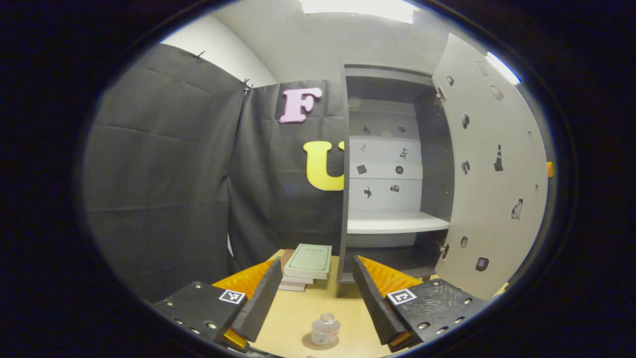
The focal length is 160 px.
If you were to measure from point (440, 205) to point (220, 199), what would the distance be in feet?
4.01

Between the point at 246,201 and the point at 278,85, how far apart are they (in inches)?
42.46

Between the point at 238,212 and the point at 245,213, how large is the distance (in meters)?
0.05

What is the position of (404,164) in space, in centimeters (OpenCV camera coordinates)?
(43.4, -9.3, 69.7)

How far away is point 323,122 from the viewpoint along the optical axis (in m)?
1.01

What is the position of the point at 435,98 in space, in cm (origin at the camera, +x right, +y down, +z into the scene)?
(49.1, -38.7, 42.7)

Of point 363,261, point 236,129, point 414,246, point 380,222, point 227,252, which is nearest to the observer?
point 363,261

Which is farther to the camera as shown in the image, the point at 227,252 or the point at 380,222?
the point at 227,252

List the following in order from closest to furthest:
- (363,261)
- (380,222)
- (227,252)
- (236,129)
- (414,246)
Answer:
1. (363,261)
2. (380,222)
3. (414,246)
4. (227,252)
5. (236,129)

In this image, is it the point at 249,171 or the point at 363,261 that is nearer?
the point at 363,261

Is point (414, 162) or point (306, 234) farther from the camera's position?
point (306, 234)

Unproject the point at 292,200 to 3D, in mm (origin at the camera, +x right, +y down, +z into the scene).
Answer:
(-150, 137, 983)

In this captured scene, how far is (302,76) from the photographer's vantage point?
2.29m

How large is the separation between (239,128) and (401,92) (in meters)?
1.12

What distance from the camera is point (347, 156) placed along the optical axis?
0.45 meters

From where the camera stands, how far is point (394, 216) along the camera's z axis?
0.60m

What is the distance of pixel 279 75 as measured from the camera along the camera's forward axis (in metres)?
2.24

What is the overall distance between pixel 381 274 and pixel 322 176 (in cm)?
85.1

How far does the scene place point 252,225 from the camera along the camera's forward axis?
1013 mm

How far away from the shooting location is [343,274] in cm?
47.6

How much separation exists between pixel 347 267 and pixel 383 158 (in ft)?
1.91

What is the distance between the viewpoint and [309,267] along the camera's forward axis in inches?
22.95

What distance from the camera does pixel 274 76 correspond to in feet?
7.48
